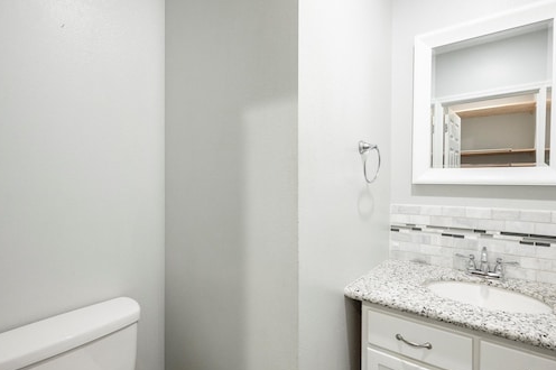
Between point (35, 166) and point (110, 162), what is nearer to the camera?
point (35, 166)

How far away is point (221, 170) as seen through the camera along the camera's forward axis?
1147 mm

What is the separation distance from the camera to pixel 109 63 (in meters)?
1.18

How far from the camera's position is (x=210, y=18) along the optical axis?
3.85 ft

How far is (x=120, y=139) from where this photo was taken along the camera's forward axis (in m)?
1.22

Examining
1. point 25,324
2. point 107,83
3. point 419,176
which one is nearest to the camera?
point 25,324

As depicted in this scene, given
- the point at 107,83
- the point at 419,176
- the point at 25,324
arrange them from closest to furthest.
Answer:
the point at 25,324 < the point at 107,83 < the point at 419,176

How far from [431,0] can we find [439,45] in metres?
0.25

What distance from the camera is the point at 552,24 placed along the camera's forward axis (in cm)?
114

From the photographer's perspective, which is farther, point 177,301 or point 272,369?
point 177,301

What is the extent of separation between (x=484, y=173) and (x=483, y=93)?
14.8 inches

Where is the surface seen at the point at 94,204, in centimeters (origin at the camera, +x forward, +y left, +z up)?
(115, 71, -8)

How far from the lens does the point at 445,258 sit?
1.39 m

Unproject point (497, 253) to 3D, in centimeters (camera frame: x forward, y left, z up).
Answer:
(127, -102, -32)

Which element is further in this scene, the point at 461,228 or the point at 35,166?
the point at 461,228

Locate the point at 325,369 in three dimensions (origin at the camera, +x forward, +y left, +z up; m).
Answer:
(1.05, -0.18, -0.69)

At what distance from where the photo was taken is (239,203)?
1086 millimetres

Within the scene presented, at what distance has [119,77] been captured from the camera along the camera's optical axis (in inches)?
47.6

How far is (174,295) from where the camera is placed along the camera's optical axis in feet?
4.46

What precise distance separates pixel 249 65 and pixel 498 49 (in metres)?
1.17

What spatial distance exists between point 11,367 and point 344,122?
1286mm

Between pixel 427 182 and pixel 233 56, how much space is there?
1.11 m

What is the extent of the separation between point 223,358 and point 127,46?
1.35 m
